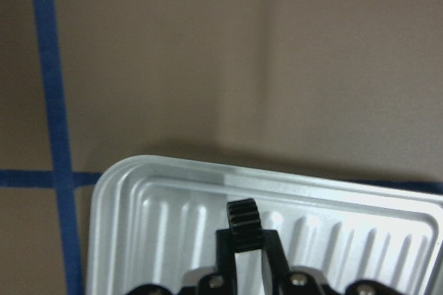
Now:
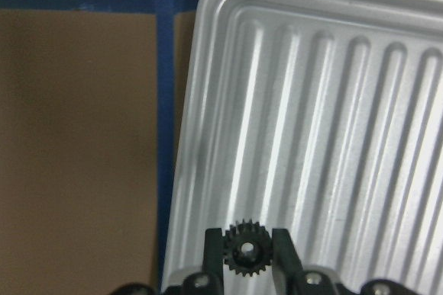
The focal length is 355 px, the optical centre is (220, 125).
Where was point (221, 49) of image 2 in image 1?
[125, 223]
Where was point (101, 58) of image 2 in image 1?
[2, 229]
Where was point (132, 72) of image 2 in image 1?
[36, 241]
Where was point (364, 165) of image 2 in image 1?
out of view
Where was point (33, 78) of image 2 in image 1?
out of view
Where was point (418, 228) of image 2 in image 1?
out of view
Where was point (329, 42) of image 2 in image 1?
hidden
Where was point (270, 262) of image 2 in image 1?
on the gripper
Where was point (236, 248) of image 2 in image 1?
moved
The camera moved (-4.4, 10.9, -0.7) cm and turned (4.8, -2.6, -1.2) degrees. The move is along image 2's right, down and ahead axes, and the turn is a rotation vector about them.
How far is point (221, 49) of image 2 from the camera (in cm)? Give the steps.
Match in image 1: (125, 223)
Lens distortion: small
Corrected for the turn = (125, 223) rotated by (-4.8, 2.6, 1.2) degrees = (137, 253)
Disparity in y = 253 - 49 = 204 px
Pixels from centre = 253 - 125 = 128 px
Depth = (focal length × move down - pixels from centre × move ahead) / disparity = (355 × 10.9 - 128 × (-0.7)) / 204 = (3869.5 - (-89.6)) / 204 = 3959.1 / 204 = 19.4 cm
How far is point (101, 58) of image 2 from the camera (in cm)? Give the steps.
Match in image 1: (2, 229)
Lens distortion: small
Corrected for the turn = (2, 229) rotated by (-4.8, 2.6, 1.2) degrees = (16, 254)
Disparity in y = 254 - 58 = 196 px
Pixels from centre = 254 - 125 = 129 px
Depth = (focal length × move down - pixels from centre × move ahead) / disparity = (355 × 10.9 - 129 × (-0.7)) / 196 = (3869.5 - (-90.3)) / 196 = 3959.8 / 196 = 20.2 cm
